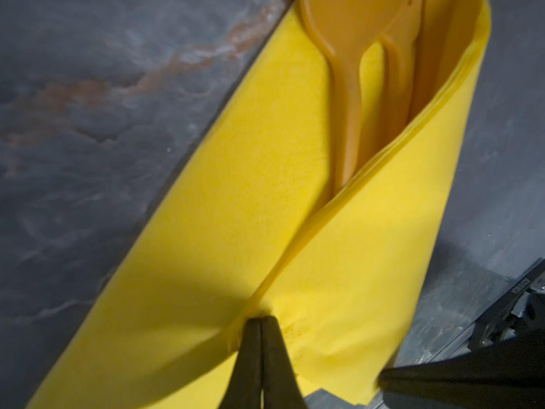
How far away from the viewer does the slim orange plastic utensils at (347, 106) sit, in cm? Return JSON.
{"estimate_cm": 7.5}
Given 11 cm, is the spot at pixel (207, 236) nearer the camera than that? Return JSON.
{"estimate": true}
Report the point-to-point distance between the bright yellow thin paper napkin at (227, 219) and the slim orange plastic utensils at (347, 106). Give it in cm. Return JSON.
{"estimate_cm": 5.1}
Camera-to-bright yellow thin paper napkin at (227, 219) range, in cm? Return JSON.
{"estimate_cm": 7.3}
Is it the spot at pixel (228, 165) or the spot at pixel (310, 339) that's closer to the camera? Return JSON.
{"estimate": "spot at pixel (228, 165)"}
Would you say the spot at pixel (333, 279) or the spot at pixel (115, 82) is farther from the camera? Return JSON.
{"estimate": "spot at pixel (333, 279)"}
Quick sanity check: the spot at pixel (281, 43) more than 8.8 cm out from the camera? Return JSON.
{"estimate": false}
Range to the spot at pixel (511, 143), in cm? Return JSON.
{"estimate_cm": 16.9}
